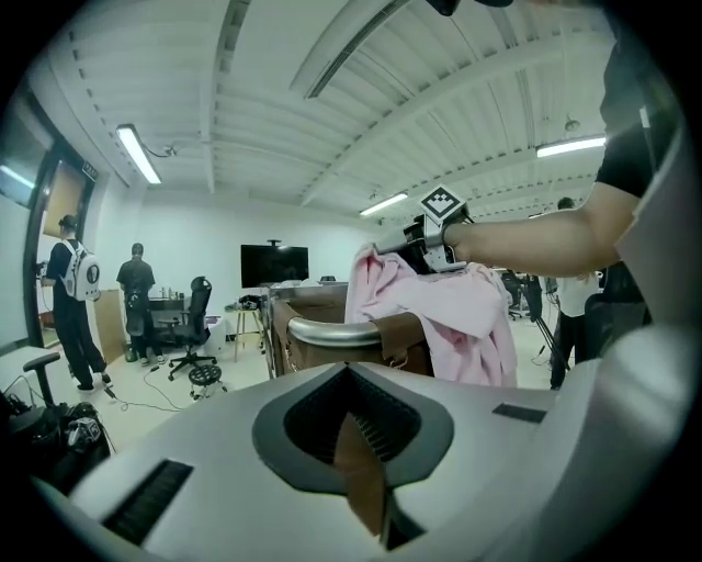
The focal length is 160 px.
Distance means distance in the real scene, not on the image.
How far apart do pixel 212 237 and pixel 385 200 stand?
324.6 centimetres

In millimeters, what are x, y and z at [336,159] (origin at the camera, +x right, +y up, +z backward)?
(-152, 1809, -2249)

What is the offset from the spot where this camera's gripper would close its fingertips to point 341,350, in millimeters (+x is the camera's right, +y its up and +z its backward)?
(-13, -25, -58)

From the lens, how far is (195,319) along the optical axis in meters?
1.504

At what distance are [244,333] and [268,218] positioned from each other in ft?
7.529

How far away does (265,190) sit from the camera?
2977 mm

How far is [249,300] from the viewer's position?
2294 millimetres

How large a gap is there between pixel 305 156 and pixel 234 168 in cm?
122.1

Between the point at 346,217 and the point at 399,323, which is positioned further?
the point at 346,217

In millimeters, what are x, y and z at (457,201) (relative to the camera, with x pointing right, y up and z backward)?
(191, 129, -238)

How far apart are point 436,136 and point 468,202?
2626 millimetres

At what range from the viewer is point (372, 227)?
4.810 m

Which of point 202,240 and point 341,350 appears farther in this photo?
point 202,240

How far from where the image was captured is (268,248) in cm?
268.2

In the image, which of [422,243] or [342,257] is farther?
[342,257]

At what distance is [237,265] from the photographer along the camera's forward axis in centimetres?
273.5

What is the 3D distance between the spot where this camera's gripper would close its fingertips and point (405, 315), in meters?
0.103

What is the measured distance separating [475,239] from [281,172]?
10.304 ft

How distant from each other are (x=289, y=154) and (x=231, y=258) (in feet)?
6.647

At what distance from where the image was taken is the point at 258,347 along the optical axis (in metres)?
2.475

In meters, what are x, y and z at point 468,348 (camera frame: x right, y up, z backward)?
(0.172, -0.101, -0.190)

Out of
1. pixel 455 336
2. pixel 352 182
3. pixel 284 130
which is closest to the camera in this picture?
pixel 455 336

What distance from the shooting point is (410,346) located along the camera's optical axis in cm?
18.4

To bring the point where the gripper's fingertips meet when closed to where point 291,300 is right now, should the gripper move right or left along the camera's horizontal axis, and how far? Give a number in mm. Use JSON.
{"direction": "left", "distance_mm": 145}

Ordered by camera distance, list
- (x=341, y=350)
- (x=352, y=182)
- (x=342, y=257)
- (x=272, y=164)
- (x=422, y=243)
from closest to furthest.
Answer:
(x=341, y=350) → (x=422, y=243) → (x=272, y=164) → (x=352, y=182) → (x=342, y=257)

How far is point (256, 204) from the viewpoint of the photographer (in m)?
2.913

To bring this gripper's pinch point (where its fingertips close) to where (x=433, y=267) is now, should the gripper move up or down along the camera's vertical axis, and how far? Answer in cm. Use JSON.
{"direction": "up", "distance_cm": 7.0}
